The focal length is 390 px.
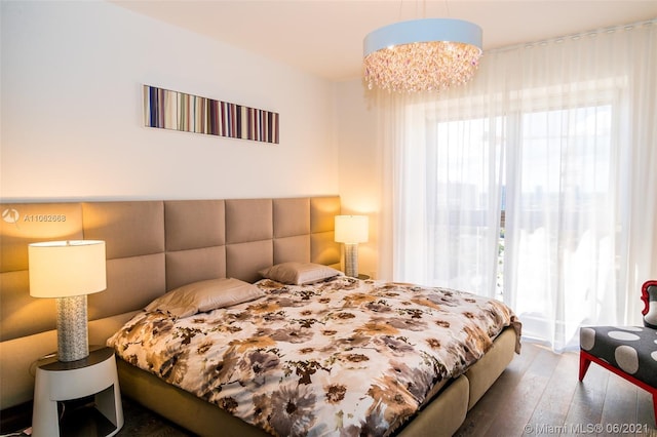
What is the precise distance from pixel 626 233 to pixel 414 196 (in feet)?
5.97

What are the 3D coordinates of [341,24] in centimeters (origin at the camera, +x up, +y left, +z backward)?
(148, -10, -299)

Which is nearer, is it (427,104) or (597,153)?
(597,153)

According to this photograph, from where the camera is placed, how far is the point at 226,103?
3.33 meters

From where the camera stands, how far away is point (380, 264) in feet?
14.3

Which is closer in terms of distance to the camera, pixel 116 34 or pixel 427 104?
pixel 116 34

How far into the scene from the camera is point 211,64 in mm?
3240

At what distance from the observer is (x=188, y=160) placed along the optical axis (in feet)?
10.1

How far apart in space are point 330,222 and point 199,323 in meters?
2.24

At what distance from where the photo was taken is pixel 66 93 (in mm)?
2412

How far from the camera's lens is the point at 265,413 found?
168 cm

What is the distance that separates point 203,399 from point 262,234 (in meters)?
1.76

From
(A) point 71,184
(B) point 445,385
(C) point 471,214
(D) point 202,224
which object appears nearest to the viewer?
(B) point 445,385

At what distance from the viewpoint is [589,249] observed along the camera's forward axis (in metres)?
3.21

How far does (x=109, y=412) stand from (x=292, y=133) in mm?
2800

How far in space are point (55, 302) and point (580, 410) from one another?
3145mm

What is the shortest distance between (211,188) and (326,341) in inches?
69.9

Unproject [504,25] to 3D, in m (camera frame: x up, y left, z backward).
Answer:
(1.49, -1.36, -3.02)

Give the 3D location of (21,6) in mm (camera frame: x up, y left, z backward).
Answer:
(1195, 1734, -2209)

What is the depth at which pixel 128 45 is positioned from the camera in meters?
2.71

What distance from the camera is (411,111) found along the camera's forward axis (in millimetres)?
4078

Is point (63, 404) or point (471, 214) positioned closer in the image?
point (63, 404)

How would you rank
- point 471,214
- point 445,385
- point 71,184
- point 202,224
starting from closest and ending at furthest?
point 445,385
point 71,184
point 202,224
point 471,214
